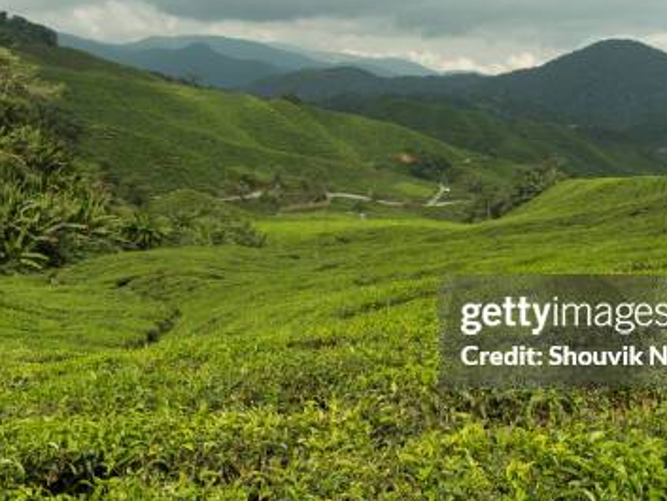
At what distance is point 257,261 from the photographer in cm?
6609

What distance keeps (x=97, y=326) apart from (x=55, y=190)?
40139mm

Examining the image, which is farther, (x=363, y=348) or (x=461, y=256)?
(x=461, y=256)

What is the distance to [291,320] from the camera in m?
26.4

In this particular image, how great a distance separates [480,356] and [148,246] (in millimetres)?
67520

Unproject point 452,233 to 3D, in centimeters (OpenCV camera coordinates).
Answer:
(1027, -148, 6448)

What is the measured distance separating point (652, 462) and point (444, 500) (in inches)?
82.2

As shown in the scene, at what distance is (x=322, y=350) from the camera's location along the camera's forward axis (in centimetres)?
1614

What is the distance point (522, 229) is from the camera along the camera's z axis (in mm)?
57367

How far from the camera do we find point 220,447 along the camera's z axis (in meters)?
8.94

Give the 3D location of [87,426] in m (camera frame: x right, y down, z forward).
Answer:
(-3.02, 2.16, 9.29)

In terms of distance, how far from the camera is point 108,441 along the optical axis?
29.3ft

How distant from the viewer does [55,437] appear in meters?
8.83

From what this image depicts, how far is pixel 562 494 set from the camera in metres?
7.15

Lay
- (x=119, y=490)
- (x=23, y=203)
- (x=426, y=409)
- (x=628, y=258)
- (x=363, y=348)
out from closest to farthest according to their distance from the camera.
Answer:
(x=119, y=490) → (x=426, y=409) → (x=363, y=348) → (x=628, y=258) → (x=23, y=203)

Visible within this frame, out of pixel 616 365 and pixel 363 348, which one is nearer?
pixel 616 365

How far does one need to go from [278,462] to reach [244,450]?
534mm

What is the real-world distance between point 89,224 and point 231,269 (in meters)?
14.6

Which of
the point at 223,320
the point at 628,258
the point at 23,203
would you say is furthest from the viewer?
the point at 23,203

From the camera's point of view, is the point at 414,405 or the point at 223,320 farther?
the point at 223,320

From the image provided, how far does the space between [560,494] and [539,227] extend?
171 feet

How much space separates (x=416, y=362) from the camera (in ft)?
45.2

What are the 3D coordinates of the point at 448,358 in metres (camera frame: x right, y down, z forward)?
(1.78, 1.65, 11.57)
